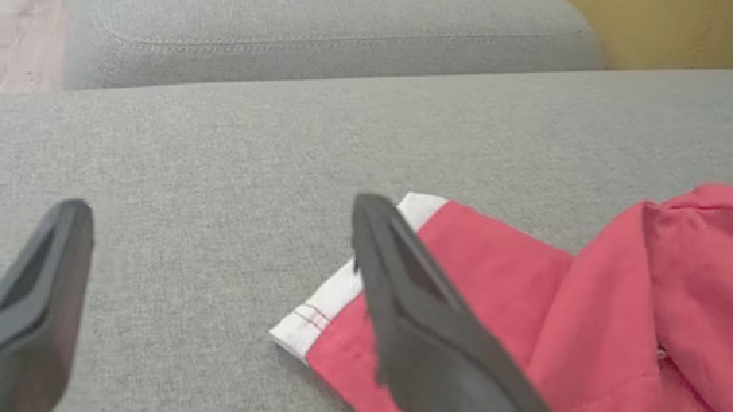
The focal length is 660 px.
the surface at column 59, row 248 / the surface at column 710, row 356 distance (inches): 9.3
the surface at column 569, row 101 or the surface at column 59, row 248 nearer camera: surface at column 59, row 248
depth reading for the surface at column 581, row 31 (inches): 30.0
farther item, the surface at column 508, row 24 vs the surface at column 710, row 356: surface at column 508, row 24
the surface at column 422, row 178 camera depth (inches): 14.3
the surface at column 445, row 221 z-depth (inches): 10.9
